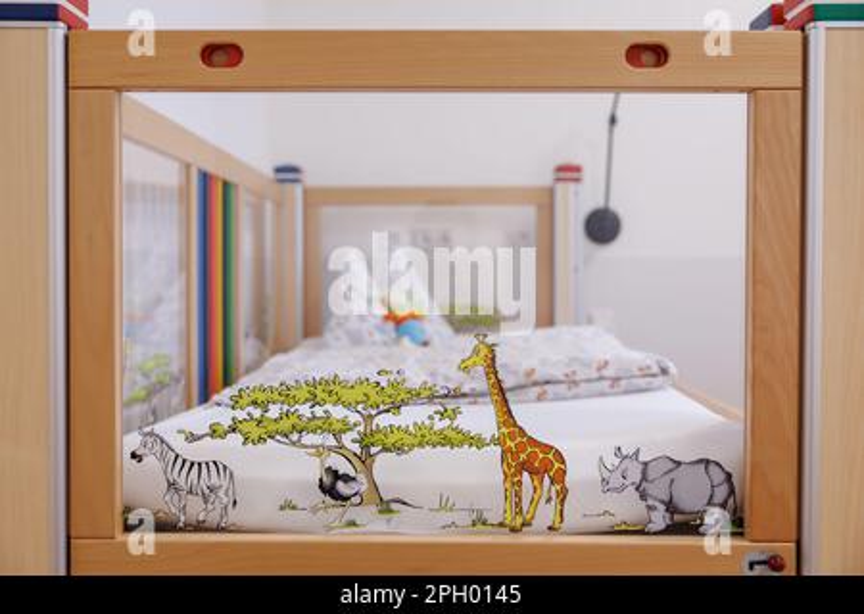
The picture puts the wooden post seen at (96, 313) at a depth of 1.8 m.
The picture puts the wooden bed frame at a depth of 1.8 m.
Judging from the image, the wooden post seen at (96, 313) is about 0.6 m long.
The wooden bed frame is approximately 0.9 m in width.
End to end, the light wood panel seen at (438, 60) spans about 0.9 m.
